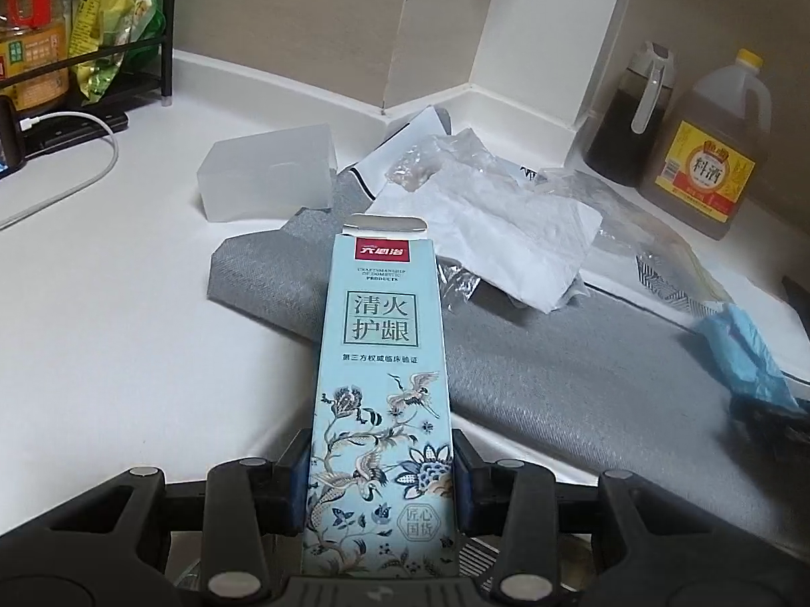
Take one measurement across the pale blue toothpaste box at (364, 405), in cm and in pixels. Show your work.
Real size ~ 3.7 cm
Opposite edges: (315, 404), (448, 407)
Apparent size = sqrt((448 - 315)**2 + (407 - 404)**2) = 133 px
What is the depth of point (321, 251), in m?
0.31
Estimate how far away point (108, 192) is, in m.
0.36
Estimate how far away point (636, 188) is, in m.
0.61
